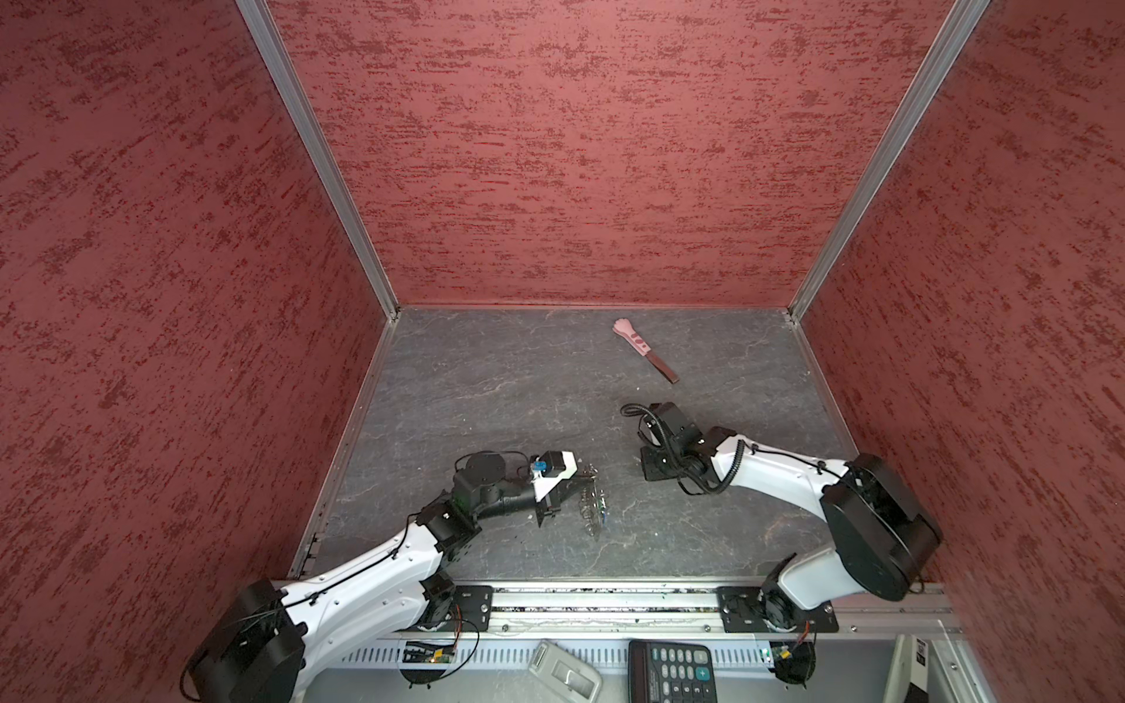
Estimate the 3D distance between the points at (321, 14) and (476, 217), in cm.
44.6
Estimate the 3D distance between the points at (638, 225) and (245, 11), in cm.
83.1
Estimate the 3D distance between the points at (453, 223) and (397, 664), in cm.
90.7
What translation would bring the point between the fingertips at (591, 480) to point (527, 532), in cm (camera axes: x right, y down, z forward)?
-12.2, 14.0, 11.5
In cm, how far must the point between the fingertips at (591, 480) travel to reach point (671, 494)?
25.7
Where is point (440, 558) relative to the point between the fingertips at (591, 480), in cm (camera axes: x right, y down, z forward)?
-21.1, 6.2, -14.5
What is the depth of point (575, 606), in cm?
76.4
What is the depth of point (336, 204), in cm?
98.8
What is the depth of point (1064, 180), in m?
0.59
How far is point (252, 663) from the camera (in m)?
0.41
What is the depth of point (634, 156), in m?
0.92
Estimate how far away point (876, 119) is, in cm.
87.4
